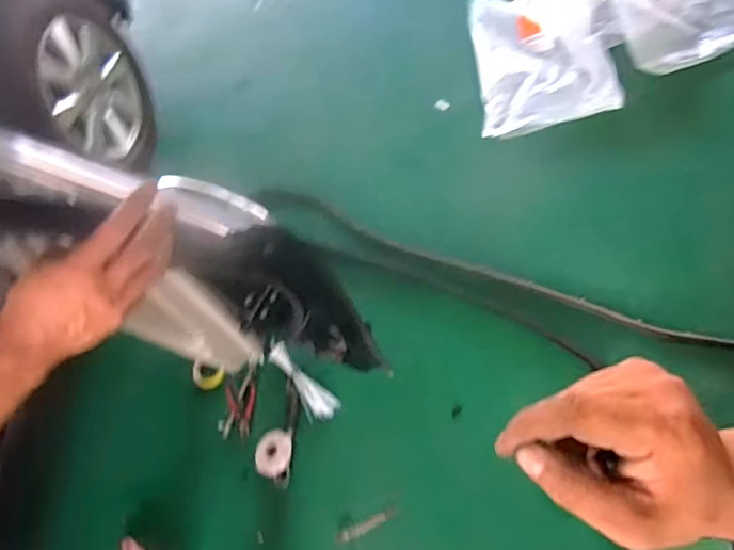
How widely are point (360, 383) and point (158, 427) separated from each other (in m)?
0.57

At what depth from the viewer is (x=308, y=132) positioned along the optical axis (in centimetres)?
206.2

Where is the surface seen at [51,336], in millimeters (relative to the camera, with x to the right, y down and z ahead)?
(-258, 50, 501)

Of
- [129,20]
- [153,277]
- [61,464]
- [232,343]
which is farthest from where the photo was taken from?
[129,20]

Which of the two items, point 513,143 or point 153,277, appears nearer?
point 153,277

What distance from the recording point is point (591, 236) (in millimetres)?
1604

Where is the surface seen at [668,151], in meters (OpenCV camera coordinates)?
(0.776, -0.317, 1.579)

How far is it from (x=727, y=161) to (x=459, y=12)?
1.00 metres

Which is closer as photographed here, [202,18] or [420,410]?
[420,410]

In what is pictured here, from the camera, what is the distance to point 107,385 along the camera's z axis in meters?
1.58

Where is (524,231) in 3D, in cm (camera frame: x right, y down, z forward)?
(42.3, -11.6, 164.8)

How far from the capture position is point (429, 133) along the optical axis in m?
1.89

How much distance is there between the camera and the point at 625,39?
66.04 inches

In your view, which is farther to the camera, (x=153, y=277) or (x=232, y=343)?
(x=232, y=343)

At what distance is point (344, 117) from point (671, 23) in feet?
3.30

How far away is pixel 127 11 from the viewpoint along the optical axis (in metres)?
2.07

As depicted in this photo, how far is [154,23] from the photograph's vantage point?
212.4 centimetres

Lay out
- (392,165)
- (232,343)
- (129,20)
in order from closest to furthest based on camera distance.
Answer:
(232,343) → (392,165) → (129,20)

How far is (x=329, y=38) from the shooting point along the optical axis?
2.19m

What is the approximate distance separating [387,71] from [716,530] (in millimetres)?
2038

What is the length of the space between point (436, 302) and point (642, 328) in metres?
0.49

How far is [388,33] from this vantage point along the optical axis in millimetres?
2152

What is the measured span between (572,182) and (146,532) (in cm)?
142.6
